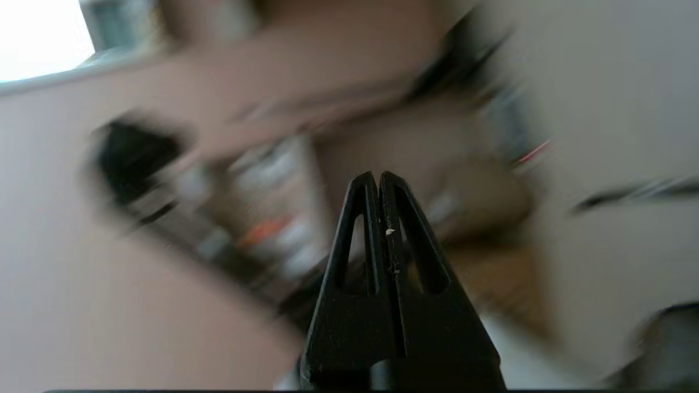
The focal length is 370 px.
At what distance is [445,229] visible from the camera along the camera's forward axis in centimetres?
126.8

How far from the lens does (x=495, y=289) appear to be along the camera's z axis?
1.284 m

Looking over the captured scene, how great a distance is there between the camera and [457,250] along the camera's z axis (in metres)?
1.287

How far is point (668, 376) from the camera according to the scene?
50.0cm
